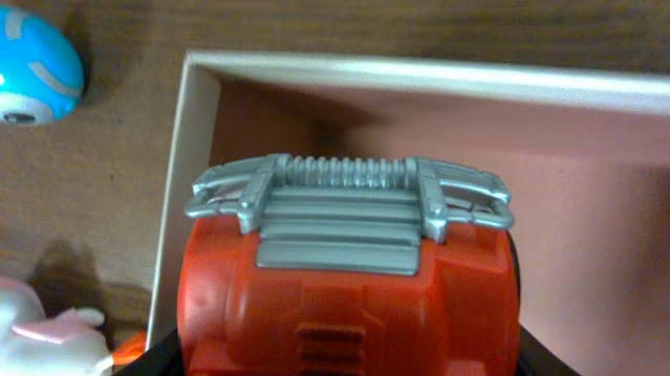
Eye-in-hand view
- How much distance separates the camera from point x=70, y=142?
(a) 114mm
(b) 60mm
(c) 32mm
(d) 215mm
- d
- How much distance separates the camera from point x=19, y=209?
(a) 489mm
(b) 227mm
- b
- How much distance separates the camera from point x=219, y=20?
(a) 185mm
(b) 342mm
- a
